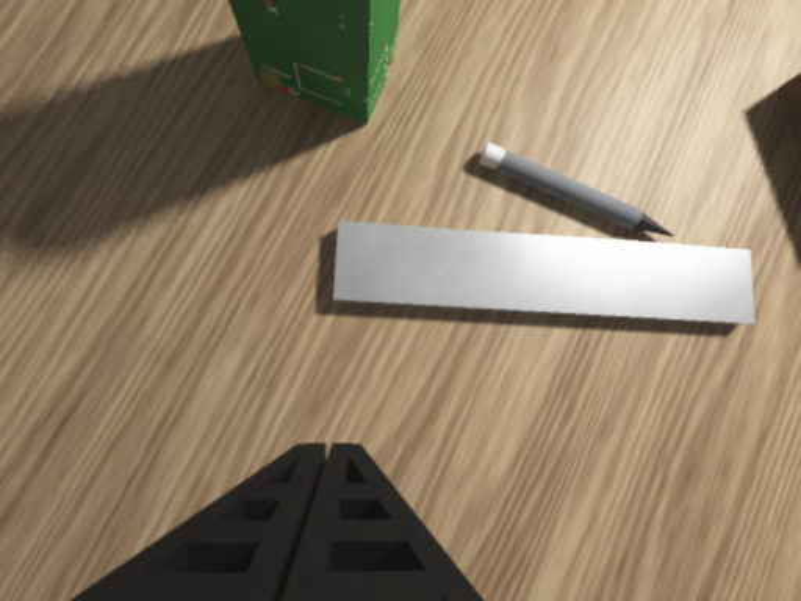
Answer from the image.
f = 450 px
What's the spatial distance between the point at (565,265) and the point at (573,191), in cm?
3.1
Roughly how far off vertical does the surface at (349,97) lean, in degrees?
0
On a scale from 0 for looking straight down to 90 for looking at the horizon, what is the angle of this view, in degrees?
9
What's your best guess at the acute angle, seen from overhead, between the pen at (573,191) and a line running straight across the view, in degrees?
23
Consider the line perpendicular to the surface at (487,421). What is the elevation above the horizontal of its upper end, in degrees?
90
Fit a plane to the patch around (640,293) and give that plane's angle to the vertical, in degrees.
90
